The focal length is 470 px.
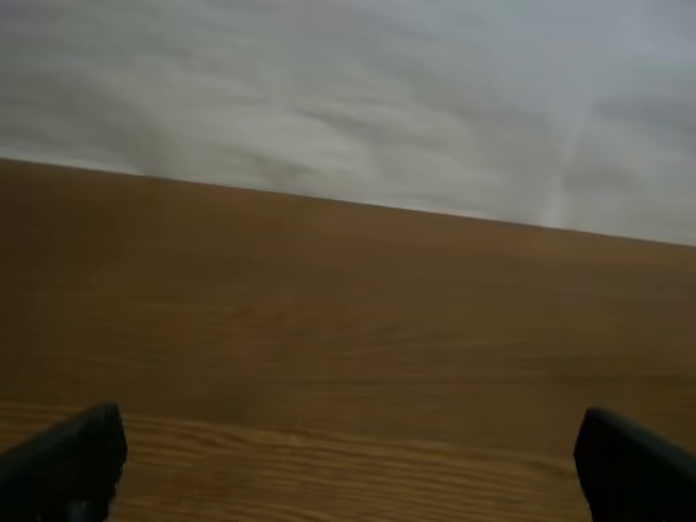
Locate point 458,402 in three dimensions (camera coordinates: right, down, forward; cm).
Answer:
(8.1, 10.4, 34.5)

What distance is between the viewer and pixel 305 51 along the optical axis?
55.5 centimetres

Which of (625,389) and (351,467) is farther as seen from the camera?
(625,389)

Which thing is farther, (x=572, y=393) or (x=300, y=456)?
(x=572, y=393)

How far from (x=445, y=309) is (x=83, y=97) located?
1.683 ft

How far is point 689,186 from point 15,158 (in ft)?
2.951

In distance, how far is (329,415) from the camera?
32.2 cm

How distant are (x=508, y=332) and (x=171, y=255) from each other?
333 mm

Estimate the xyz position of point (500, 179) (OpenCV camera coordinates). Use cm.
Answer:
(20.2, -10.8, 62.0)

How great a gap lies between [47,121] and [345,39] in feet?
1.303

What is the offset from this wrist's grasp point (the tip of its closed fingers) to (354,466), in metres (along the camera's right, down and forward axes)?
(0.004, 0.091, 0.192)

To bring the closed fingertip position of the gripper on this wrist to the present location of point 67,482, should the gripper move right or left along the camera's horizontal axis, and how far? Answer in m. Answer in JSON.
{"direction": "left", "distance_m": 0.048}

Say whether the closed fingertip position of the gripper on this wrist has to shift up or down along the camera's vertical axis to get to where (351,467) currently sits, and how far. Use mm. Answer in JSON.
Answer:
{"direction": "down", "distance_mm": 91}

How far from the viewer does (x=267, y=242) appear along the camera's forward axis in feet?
1.701

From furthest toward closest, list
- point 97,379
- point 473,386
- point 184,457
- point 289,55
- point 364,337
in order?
point 289,55 > point 364,337 > point 473,386 > point 97,379 > point 184,457

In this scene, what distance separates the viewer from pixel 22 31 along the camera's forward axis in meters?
0.549

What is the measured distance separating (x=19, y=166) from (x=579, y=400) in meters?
0.705

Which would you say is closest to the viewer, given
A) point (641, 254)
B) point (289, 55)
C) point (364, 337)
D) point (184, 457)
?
point (184, 457)

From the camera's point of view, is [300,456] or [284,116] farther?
[284,116]

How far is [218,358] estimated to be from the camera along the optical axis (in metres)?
0.356

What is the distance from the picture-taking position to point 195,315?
396 mm

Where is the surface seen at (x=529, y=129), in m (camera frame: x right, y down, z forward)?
(0.227, -0.164, 0.588)

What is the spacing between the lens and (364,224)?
58.9 centimetres

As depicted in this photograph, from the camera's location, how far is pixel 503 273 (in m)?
0.521

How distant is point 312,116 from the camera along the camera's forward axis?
23.28 inches

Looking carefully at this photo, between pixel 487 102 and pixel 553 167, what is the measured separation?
0.125m

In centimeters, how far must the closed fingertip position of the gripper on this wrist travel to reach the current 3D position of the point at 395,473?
21.6
